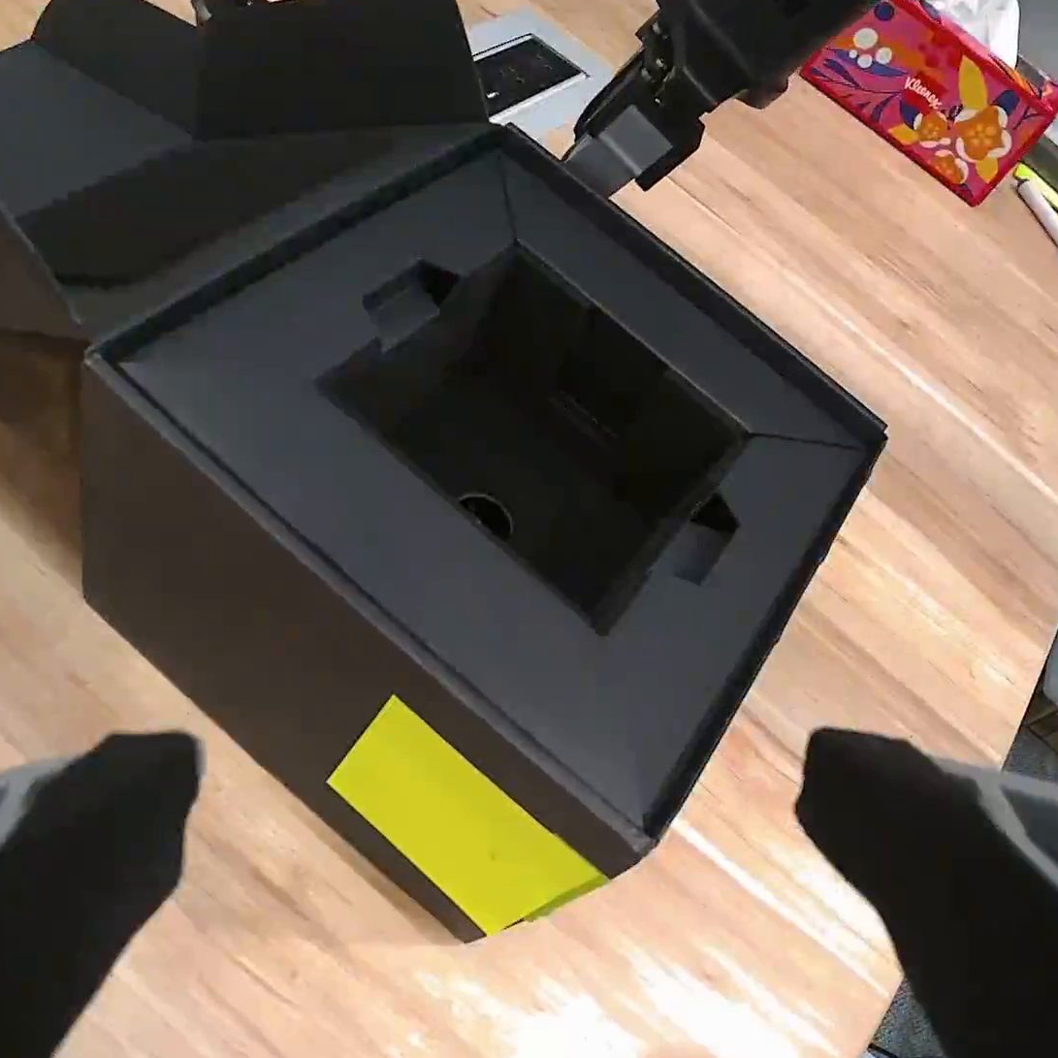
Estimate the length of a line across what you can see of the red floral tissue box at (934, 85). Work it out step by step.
True size ≈ 12.1 cm
Edge pixels: (892, 143), (971, 37)
Size in pixels = sqrt((971 - 892)^2 + (143 - 37)^2) = 132 px
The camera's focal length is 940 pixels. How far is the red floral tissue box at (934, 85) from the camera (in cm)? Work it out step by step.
Distance from the camera = focal length * true size / size in pixels = 940 * 12.1 / 132 = 86.2 cm
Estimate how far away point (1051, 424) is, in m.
0.737
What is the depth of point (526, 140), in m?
0.402
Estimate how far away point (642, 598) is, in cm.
28.8
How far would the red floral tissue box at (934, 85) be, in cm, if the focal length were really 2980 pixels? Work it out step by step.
Distance from the camera = focal length * true size / size in pixels = 2980 * 12.1 / 132 = 273.2 cm
